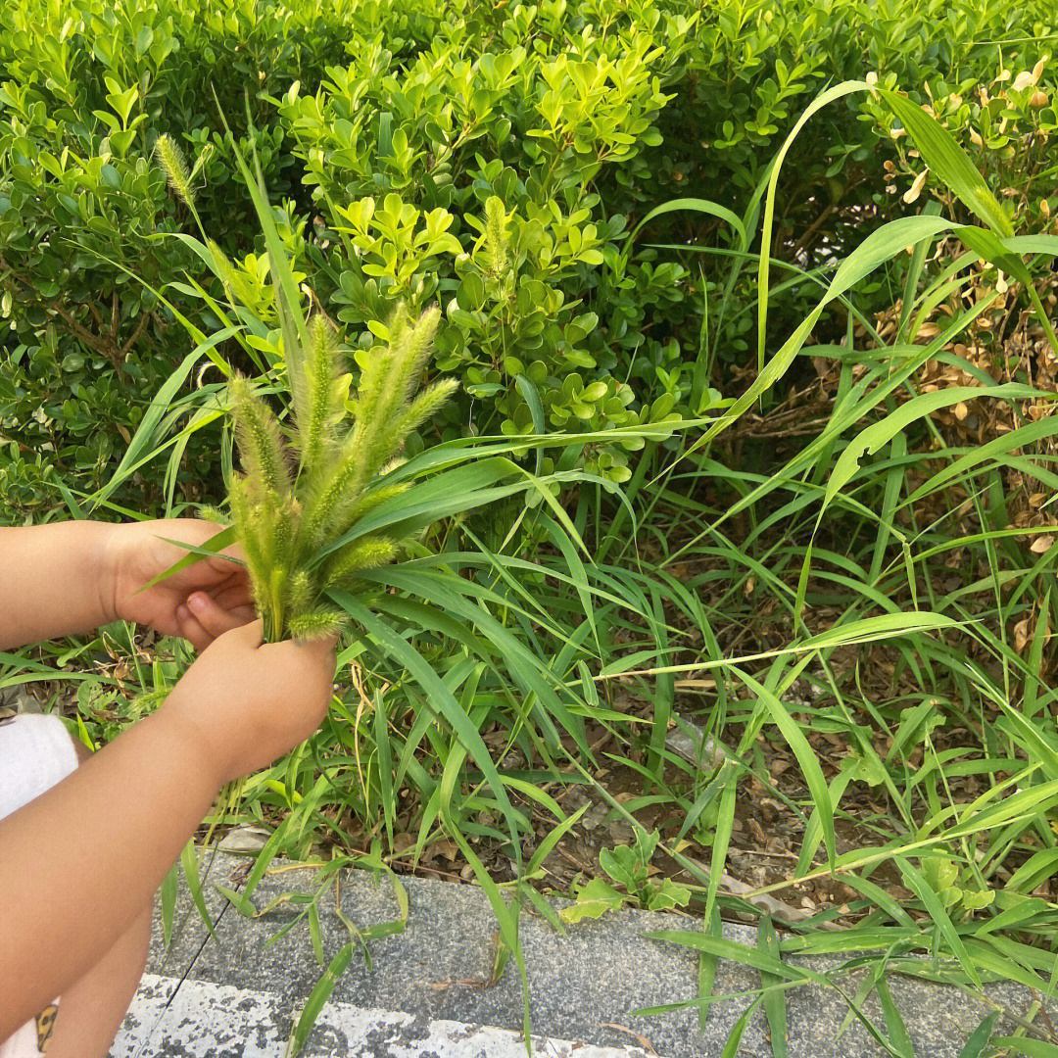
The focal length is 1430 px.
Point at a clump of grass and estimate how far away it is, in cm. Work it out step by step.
Location: (324, 471)
Edge pixels: (266, 639), (404, 309)
Size in pixels = sqrt((404 - 266)^2 + (639 - 309)^2) = 358 px
True size ≈ 17.4 cm
Distance from the camera = focal length * true size / size in pixels = 1430 * 17.4 / 358 = 69.5 cm
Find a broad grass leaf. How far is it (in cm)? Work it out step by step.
Location: (948, 161)
Edge pixels: (884, 88), (1009, 234)
Size in pixels = sqrt((1009 - 884)^2 + (234 - 88)^2) = 192 px
True size ≈ 9.7 cm
Distance from the camera = focal length * true size / size in pixels = 1430 * 9.7 / 192 = 72.2 cm
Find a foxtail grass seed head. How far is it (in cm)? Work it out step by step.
Location: (260, 441)
Edge pixels: (239, 379), (280, 498)
Size in pixels = sqrt((280 - 239)^2 + (498 - 379)^2) = 126 px
True size ≈ 6.1 cm
Distance from the camera = focal length * true size / size in pixels = 1430 * 6.1 / 126 = 69.2 cm
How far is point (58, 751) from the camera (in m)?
0.777
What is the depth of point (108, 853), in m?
0.655
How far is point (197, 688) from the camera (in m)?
0.690
